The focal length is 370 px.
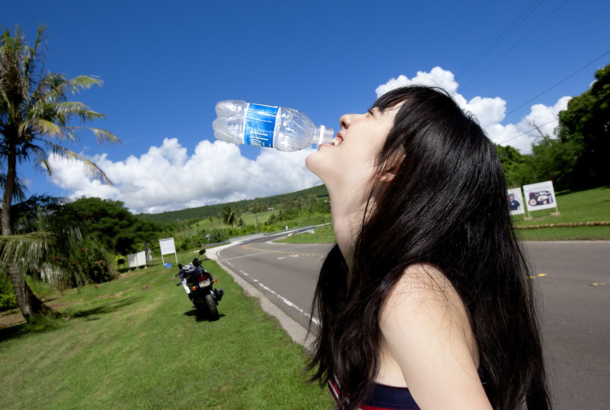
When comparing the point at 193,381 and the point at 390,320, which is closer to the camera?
the point at 390,320

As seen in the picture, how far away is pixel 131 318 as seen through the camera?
9852mm

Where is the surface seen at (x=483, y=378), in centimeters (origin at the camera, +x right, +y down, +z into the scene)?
(54, 52, 110)

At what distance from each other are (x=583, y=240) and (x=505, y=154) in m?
76.5

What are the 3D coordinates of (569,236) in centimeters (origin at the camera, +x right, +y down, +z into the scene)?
(845, 101, 1167)

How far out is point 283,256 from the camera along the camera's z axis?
2219 centimetres

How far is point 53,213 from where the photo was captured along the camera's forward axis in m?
10.8

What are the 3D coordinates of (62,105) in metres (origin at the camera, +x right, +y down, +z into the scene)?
(-7.40, -3.05, 11.17)

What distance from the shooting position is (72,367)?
247 inches

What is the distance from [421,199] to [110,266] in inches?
1167

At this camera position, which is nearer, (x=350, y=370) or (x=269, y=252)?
(x=350, y=370)

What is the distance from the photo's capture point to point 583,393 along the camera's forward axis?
3.16m

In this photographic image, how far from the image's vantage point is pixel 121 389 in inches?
188

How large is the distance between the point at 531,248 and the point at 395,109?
11.4 m

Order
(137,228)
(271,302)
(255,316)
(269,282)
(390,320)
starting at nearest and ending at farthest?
1. (390,320)
2. (255,316)
3. (271,302)
4. (269,282)
5. (137,228)

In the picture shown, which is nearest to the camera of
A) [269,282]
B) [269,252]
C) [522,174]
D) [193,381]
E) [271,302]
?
[193,381]

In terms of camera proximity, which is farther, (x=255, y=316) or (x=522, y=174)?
(x=522, y=174)

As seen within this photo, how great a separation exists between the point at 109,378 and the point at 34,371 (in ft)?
8.09

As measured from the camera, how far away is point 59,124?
11328 millimetres

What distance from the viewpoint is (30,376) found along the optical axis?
6297 mm

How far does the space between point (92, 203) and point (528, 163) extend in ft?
177

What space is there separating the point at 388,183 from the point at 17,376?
8122mm

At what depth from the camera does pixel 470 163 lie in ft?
3.61
